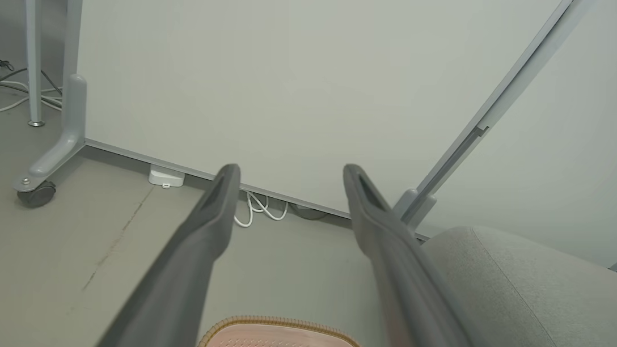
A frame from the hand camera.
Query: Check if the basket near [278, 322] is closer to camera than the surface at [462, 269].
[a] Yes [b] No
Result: [a] Yes
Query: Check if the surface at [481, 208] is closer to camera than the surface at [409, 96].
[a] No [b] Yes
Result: [a] No
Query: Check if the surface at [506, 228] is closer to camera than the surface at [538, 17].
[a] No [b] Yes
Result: [a] No
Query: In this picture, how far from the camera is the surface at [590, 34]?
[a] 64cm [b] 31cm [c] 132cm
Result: [a] 64cm
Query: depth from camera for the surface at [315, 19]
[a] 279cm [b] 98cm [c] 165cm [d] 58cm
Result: [d] 58cm
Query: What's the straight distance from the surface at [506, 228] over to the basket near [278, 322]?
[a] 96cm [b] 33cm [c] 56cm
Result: [a] 96cm
